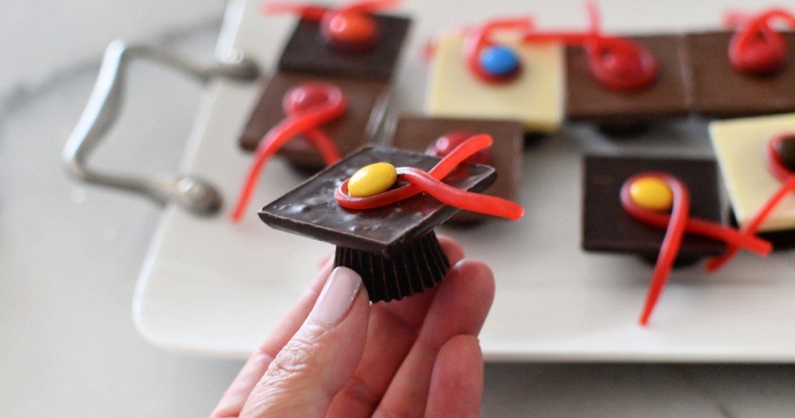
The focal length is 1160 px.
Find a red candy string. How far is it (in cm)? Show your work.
Location: (437, 187)
Edge pixels: (334, 193), (523, 207)
Size in the image = sqrt((523 - 334)^2 + (207 - 193)^2) = 190 px
Actual size ≈ 4.7 cm
Depth = focal length * actual size / size in the image = 1160 * 4.7 / 190 = 28.7 cm
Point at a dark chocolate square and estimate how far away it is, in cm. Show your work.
Location: (375, 221)
Edge pixels: (262, 220), (493, 182)
Size in the image = sqrt((493 - 262)^2 + (220 - 182)^2) = 234 px
Actual size ≈ 5.8 cm
Depth = focal length * actual size / size in the image = 1160 * 5.8 / 234 = 28.8 cm
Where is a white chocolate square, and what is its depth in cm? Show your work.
Location: (505, 97)
Edge pixels: (430, 81), (564, 91)
Size in the image = sqrt((564 - 430)^2 + (91 - 81)^2) = 134 px
Actual size ≈ 4.9 cm
Depth = focal length * actual size / size in the image = 1160 * 4.9 / 134 = 42.4 cm
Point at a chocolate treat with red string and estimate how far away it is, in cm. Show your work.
Location: (390, 211)
Edge pixels: (266, 223), (519, 206)
Size in the image = sqrt((519 - 266)^2 + (223 - 206)^2) = 254 px
Actual size ≈ 6.4 cm
Depth = focal length * actual size / size in the image = 1160 * 6.4 / 254 = 29.2 cm
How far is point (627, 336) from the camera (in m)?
0.347
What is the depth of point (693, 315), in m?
0.351
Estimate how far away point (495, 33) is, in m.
0.451
